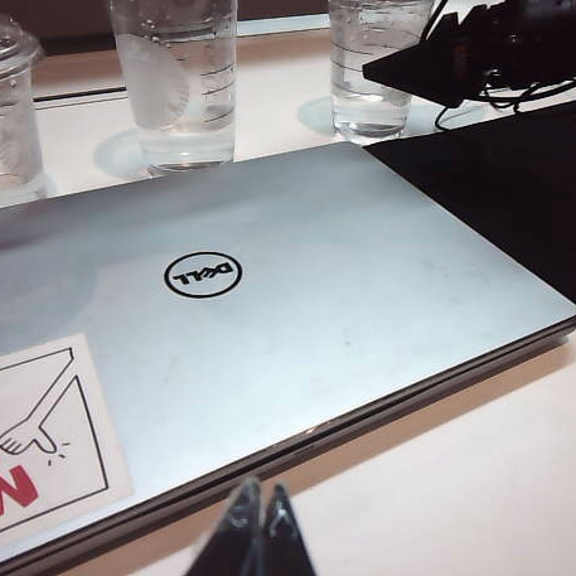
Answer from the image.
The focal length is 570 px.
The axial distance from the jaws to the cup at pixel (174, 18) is 30 centimetres.
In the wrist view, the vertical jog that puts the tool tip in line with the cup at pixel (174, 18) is 5 centimetres up.
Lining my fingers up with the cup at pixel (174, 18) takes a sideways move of 8 centimetres left.
